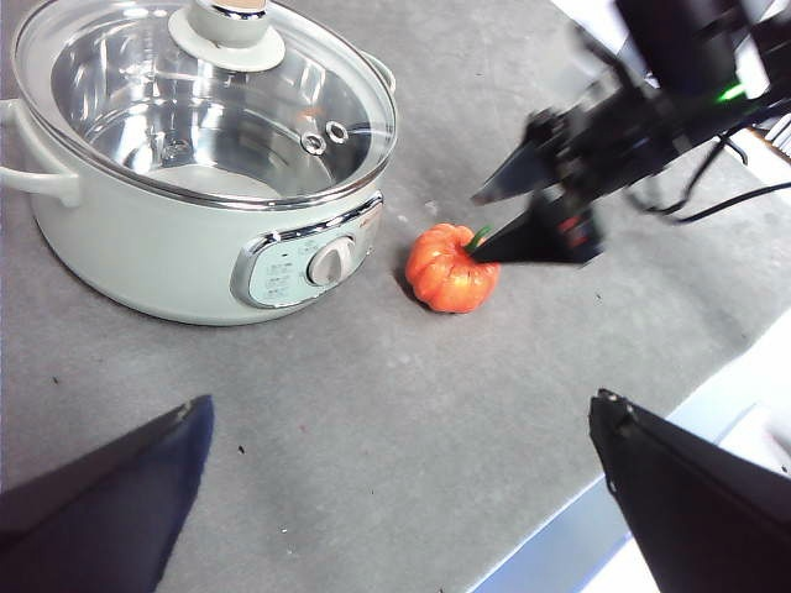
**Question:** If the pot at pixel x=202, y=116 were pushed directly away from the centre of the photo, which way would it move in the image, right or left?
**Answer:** Left

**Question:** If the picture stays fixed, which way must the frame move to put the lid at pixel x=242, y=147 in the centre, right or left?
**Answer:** Left

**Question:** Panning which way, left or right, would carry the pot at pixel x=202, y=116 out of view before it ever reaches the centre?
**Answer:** Right

